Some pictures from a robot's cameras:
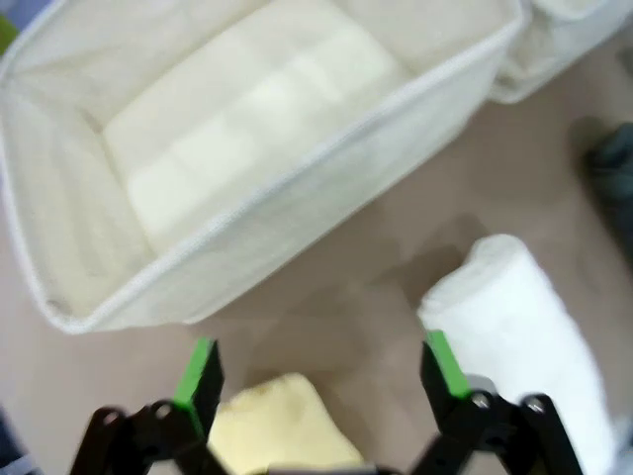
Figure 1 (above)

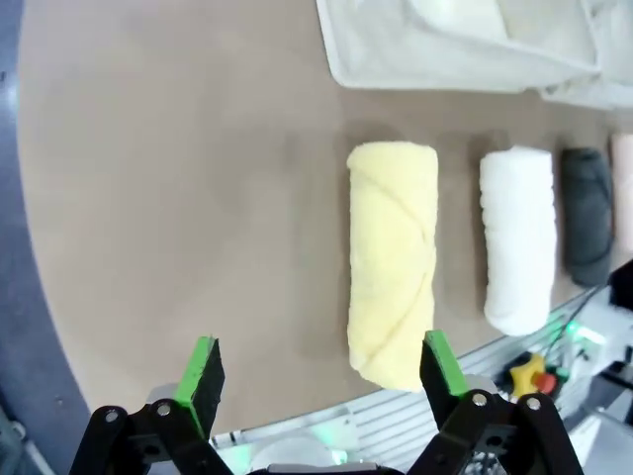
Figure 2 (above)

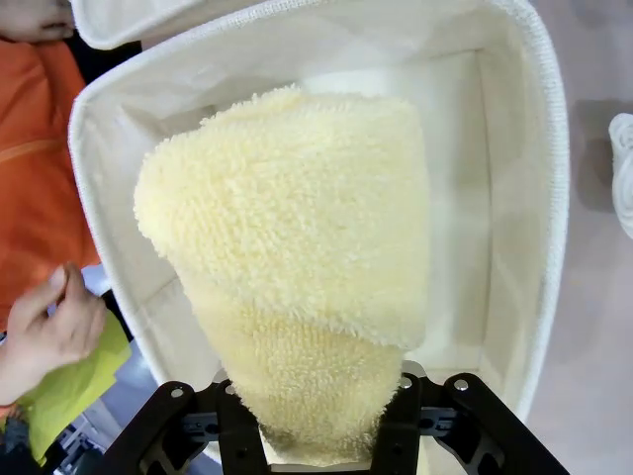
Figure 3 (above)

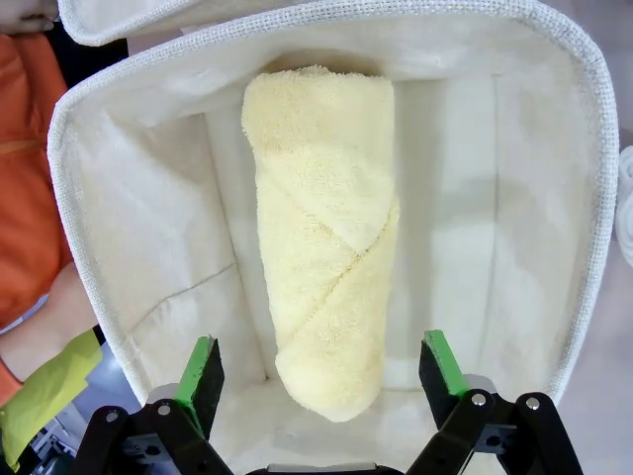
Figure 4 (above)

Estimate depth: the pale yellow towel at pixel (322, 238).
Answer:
18.1 cm
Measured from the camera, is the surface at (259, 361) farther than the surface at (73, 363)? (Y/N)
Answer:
N
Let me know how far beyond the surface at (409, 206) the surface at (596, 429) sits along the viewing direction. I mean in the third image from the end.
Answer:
57.3 cm
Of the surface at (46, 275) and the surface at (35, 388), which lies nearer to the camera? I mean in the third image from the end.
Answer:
the surface at (46, 275)
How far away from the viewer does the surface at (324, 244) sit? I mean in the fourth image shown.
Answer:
18.2 cm
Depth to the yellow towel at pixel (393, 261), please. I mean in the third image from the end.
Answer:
28.8 cm
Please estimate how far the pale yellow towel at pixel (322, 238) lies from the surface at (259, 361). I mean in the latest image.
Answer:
19.2 cm
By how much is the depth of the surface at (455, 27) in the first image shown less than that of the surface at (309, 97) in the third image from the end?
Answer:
13.1 cm
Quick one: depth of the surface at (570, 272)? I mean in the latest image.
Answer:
10.6 cm
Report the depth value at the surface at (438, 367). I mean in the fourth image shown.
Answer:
11.3 cm
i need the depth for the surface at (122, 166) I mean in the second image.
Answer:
27.0 cm
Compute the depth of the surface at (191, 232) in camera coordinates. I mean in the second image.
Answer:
29.7 cm
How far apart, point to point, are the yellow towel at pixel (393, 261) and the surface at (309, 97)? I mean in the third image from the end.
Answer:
16.7 cm
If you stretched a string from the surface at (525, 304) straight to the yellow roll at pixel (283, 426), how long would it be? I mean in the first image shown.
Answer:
15.8 cm
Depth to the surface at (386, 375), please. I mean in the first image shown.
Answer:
25.3 cm
